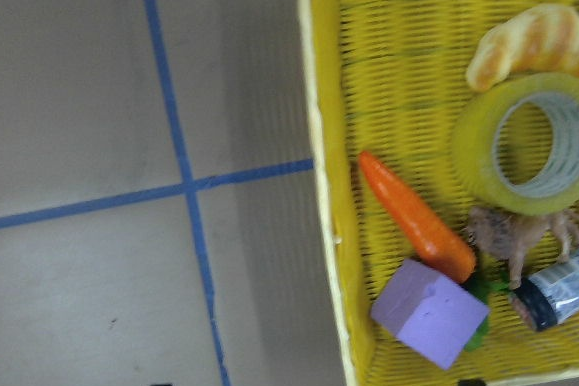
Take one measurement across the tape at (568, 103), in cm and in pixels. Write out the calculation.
True span ~ 10.6 cm
Opposite edges: (524, 77), (524, 213)
Span in pixels = 213 - 77 = 136 px
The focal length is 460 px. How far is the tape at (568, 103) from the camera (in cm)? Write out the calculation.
Distance from the camera = focal length * true span / span in pixels = 460 * 10.6 / 136 = 35.9 cm
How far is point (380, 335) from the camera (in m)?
0.43
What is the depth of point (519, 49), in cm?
36.4
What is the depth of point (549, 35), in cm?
35.8
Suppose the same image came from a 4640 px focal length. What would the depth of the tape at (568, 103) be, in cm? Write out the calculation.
Distance from the camera = focal length * true span / span in pixels = 4640 * 10.6 / 136 = 361.6 cm
